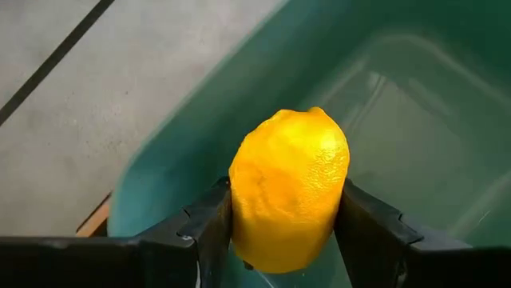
(1) Give your best guess for how wide the lemon is. Report lengths in centimetres.
Solution: 3.6
(2) How far away from the viewer does the lemon sit (centimetres)?
Solution: 8.0
(3) Sanity check: how long is the lemon really (centimetres)?
Solution: 5.6
